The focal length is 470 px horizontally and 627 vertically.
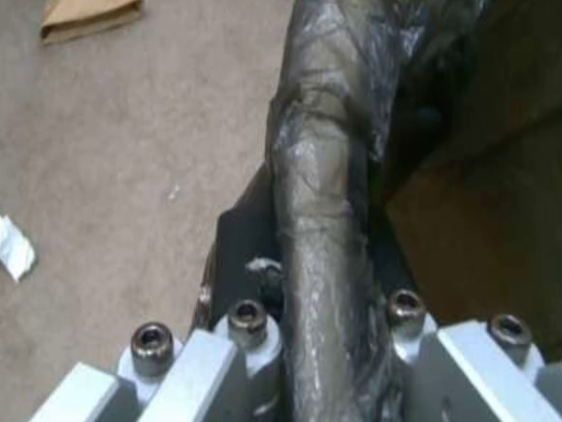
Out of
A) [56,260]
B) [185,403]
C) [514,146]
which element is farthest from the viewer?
[56,260]

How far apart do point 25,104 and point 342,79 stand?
0.775 m

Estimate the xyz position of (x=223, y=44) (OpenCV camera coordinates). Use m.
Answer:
(-0.112, -0.240, 0.907)

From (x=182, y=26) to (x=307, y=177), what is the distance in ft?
2.881

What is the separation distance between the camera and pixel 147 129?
0.749 metres

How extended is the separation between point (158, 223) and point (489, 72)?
0.522 m

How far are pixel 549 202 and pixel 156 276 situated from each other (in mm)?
473

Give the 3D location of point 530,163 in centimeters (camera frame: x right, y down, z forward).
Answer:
(10.7, -1.5, 21.6)

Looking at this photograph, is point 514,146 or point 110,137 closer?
point 514,146

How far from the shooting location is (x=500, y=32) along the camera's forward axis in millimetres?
181

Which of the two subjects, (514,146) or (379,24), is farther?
(514,146)

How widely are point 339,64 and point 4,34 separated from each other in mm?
931

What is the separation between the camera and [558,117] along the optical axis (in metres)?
0.203

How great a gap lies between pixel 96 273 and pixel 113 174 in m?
0.141

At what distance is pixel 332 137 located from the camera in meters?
0.118

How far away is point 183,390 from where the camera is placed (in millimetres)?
82

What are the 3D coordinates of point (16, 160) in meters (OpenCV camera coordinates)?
(-0.400, -0.057, 0.680)

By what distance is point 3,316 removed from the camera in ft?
1.759

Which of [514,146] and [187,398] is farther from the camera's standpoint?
[514,146]

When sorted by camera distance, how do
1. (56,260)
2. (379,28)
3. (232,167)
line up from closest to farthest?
(379,28) < (56,260) < (232,167)

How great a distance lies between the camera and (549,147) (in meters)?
0.209

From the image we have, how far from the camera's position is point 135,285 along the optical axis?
0.584 meters

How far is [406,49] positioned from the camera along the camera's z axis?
5.58 inches
